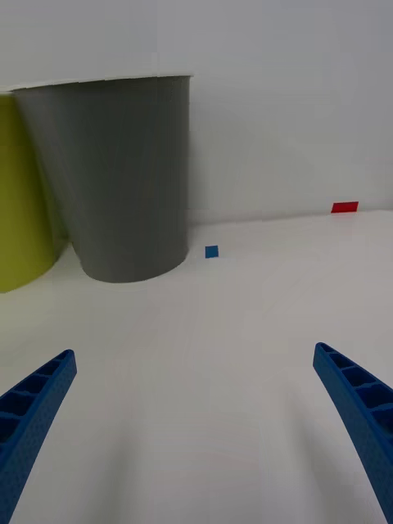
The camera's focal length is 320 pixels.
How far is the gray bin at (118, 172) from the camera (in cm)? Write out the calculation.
Real size ≈ 22.8 cm
Edges: (101, 81), (114, 281)
Apparent size = √((114 − 101)² + (281 − 81)²) = 200 px
Depth = focal length × real size / apparent size = 320 × 22.8 / 200 = 36.5 cm
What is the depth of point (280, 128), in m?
0.494
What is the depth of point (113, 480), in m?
0.201
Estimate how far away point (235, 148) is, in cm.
50.9
